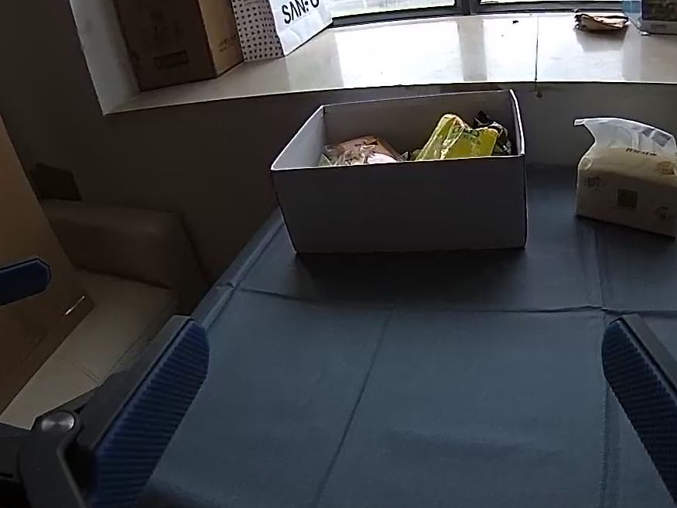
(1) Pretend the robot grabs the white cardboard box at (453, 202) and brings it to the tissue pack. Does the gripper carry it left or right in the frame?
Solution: right
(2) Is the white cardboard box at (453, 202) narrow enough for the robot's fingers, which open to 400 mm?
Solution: yes
